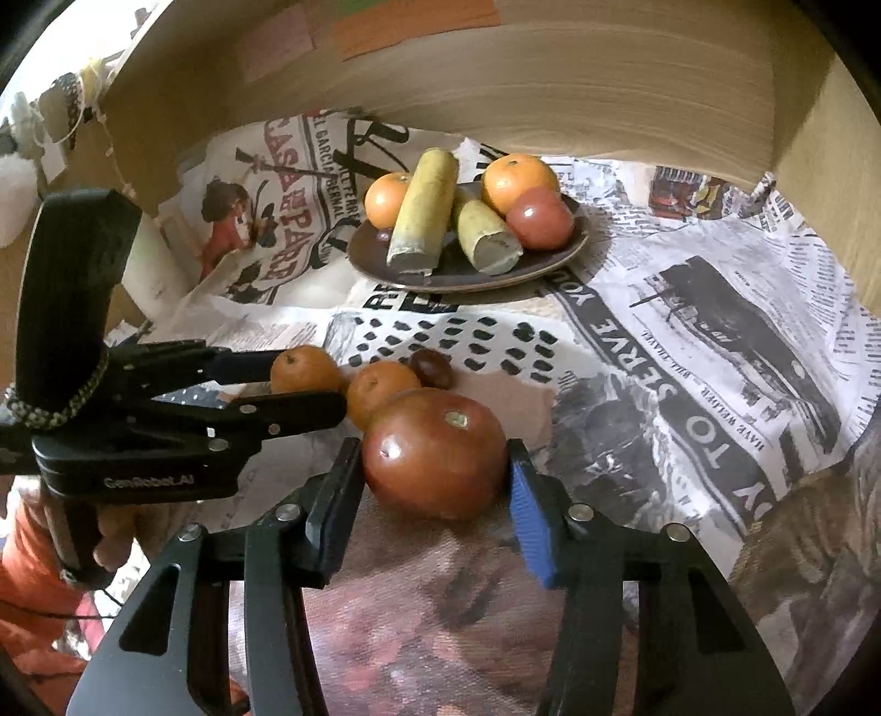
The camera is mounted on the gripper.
If the image were mirrored left-to-right, which side would the big red tomato at (435,453) be on relative to the white roll, left or right?

left

Horizontally speaking, is the big red tomato at (435,453) between the white roll and the right edge of the image?

yes

Dragging both straight at the camera, does the white roll reach it after the big red tomato at (435,453)?

yes

